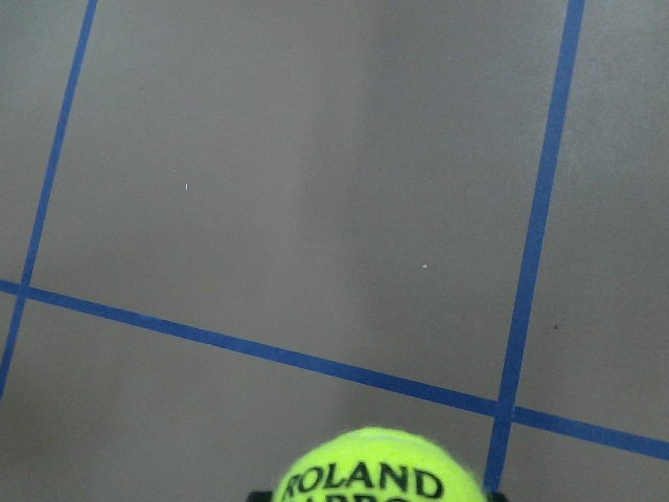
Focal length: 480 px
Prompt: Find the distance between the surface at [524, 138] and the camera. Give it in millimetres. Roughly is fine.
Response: 317 mm

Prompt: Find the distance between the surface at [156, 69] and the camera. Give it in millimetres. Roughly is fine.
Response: 406 mm

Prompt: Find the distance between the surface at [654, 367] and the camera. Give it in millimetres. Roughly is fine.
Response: 281 mm

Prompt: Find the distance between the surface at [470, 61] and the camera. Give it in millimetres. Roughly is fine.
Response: 334 mm

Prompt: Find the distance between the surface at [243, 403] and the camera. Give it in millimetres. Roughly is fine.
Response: 346 mm

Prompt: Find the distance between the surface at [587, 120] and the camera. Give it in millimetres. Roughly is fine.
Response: 308 mm

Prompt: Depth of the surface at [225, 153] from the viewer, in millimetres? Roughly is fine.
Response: 378 mm

